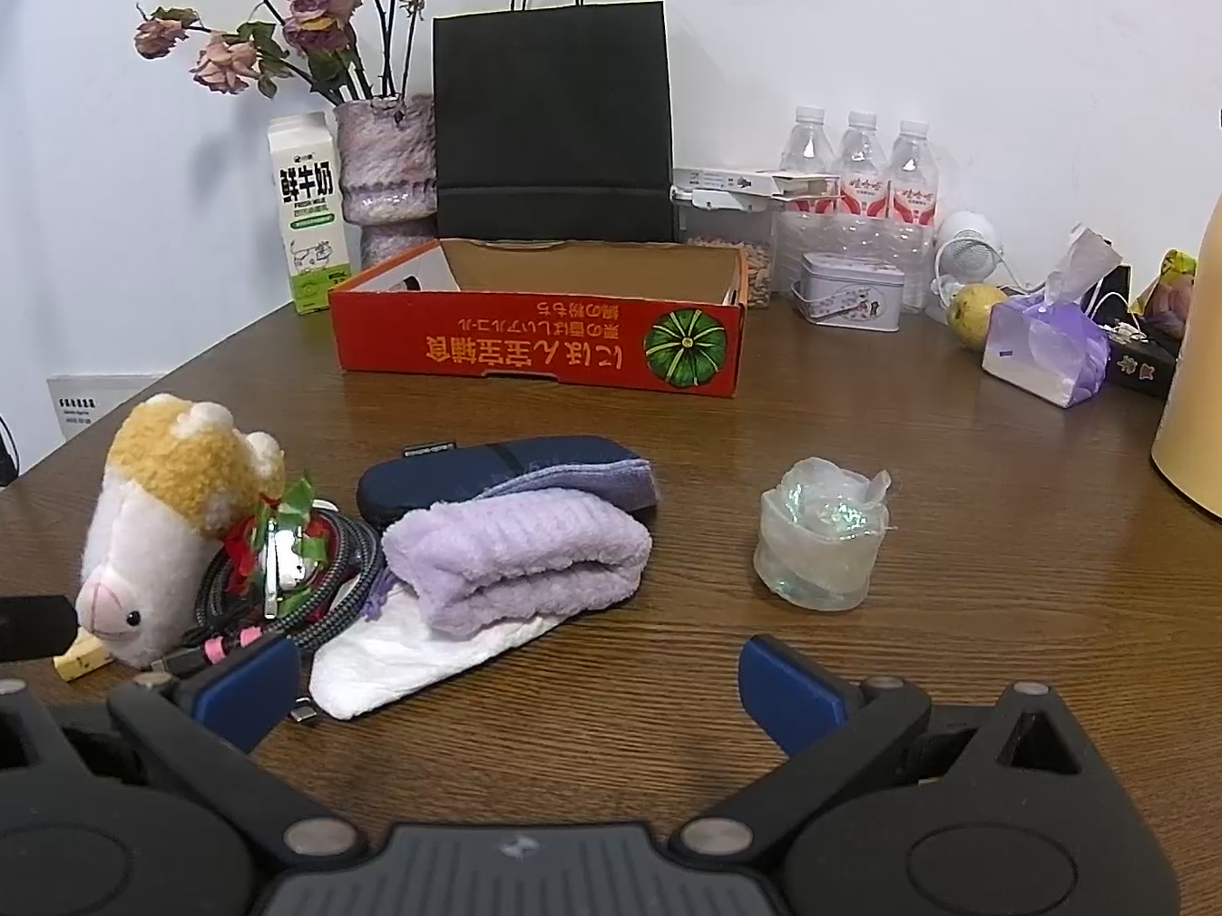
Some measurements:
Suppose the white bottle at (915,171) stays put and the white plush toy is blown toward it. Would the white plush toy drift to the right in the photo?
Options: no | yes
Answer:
yes
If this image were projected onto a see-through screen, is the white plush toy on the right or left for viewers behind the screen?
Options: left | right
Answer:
right
